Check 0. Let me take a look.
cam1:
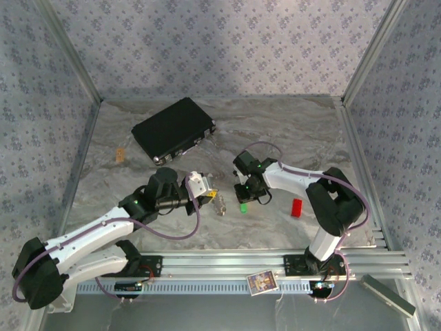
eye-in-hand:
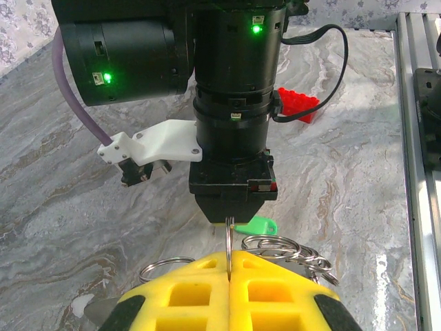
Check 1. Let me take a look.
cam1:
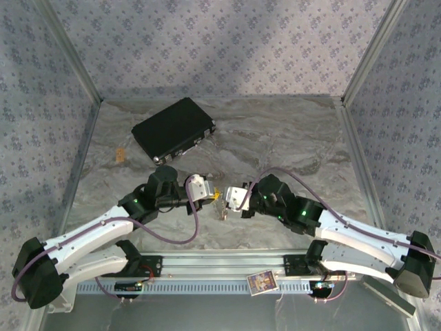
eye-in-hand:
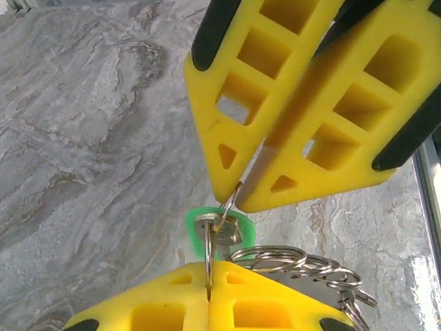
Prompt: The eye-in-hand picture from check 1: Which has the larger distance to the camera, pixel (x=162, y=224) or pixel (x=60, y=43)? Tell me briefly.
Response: Pixel (x=60, y=43) sits farther back.

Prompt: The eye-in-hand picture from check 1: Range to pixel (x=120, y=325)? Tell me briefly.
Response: 63 mm, roughly.

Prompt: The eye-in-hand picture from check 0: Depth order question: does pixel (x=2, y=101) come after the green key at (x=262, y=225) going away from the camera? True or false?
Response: True.

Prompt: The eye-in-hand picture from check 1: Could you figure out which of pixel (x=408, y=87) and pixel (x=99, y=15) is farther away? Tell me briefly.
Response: Pixel (x=99, y=15) is the farther one.

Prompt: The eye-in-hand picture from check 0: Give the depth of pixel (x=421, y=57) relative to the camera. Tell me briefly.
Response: It's roughly 450 mm from the lens.

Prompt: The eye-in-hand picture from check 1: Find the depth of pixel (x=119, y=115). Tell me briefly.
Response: Roughly 434 mm.

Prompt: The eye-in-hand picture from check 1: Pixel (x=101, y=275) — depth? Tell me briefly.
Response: It's about 308 mm away.

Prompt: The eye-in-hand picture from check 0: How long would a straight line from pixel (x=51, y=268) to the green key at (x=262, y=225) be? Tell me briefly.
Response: Close to 226 mm.

